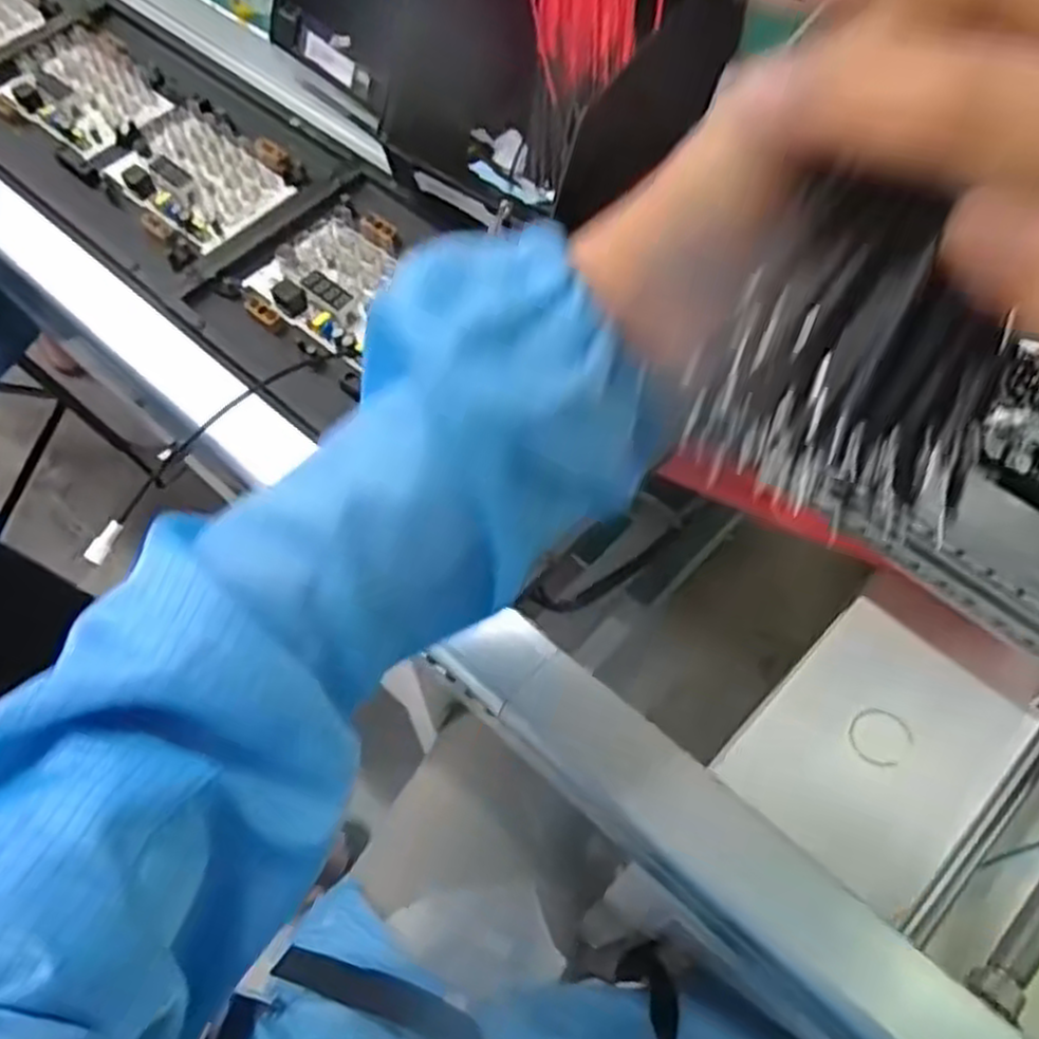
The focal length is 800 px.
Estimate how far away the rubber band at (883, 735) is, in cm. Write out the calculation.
Opposite edges: (847, 739), (913, 739)
Actual size ≈ 4.3 cm
Size in the image = 913 - 847 = 66 px
Distance = focal length * actual size / size in the image = 800 * 4.3 / 66 = 52.1 cm
